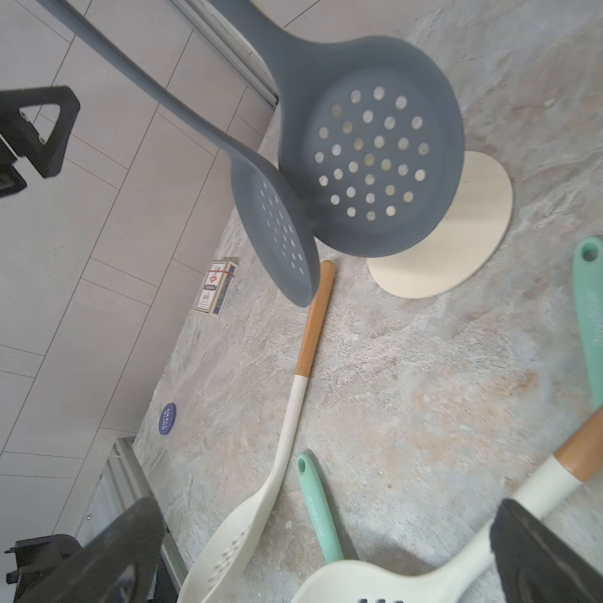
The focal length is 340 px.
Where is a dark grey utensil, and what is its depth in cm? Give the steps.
Position in the image: (371, 145)
Endpoints: (281, 135), (440, 71)
Apparent size = sqrt((440 - 281)**2 + (135 - 71)**2) = 171 px
Real size ~ 9.1 cm
Distance = focal length * real size / apparent size = 340 * 9.1 / 171 = 18.1 cm
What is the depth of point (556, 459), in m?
0.188
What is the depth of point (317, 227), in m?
0.232
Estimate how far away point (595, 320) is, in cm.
20.6
